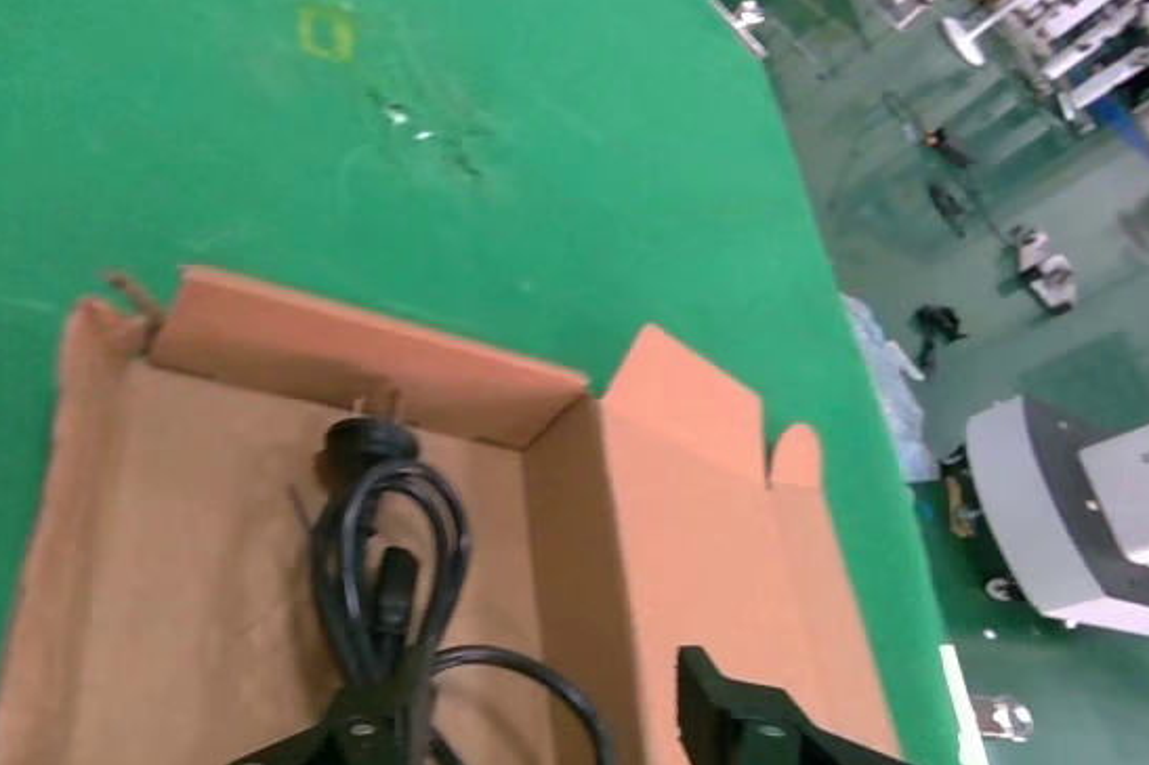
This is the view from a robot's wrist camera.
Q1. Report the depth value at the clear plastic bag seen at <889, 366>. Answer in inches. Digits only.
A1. 94.9

